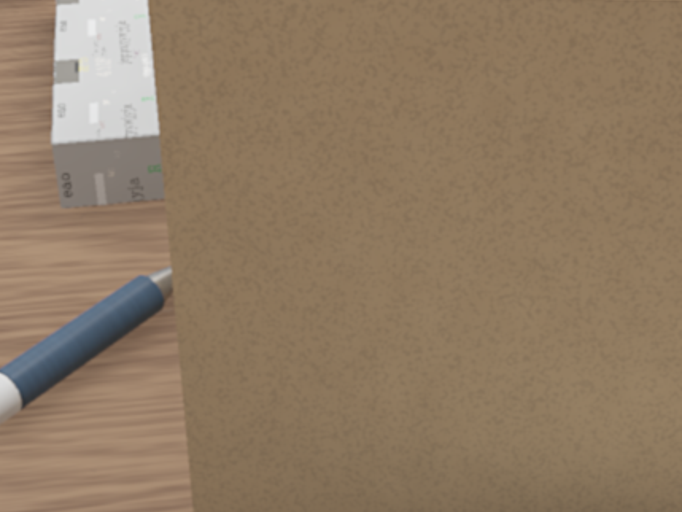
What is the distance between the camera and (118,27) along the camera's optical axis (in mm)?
698

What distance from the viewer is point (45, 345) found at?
504 millimetres

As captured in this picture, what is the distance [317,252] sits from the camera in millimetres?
342

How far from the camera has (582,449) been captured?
1.244 feet

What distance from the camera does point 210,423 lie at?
1.250 feet

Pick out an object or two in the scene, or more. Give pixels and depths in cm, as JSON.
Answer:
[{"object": "marker", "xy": [69, 349], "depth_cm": 50.7}]

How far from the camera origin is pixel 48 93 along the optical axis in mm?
716

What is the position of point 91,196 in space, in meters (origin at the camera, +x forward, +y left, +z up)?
(0.617, 0.123, 0.029)

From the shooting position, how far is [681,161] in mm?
320

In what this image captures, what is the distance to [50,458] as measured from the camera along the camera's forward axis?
1.570 feet

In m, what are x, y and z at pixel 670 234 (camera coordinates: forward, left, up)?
(0.333, -0.087, 0.006)
